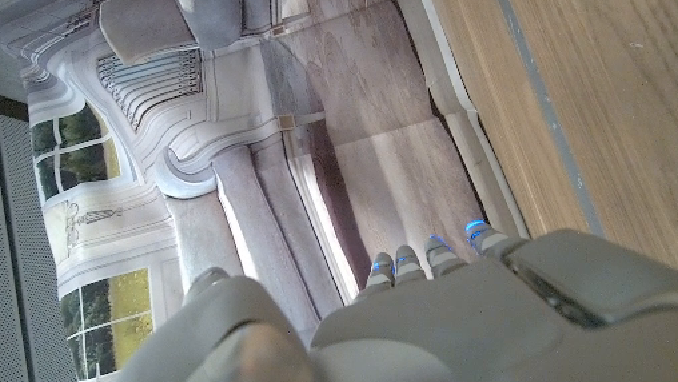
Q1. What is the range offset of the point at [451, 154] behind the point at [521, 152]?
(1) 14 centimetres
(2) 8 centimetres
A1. (2)

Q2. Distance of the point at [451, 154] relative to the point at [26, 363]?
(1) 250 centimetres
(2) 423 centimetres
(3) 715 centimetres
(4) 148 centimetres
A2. (4)

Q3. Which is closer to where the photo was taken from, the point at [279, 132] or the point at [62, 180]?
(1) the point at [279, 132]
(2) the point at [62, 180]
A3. (1)

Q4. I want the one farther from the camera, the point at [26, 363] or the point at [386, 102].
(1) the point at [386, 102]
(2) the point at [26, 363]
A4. (2)

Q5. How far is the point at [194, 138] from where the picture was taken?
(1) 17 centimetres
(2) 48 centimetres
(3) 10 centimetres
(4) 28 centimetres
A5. (2)

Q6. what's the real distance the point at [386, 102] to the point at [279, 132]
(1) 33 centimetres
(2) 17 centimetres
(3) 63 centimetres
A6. (2)

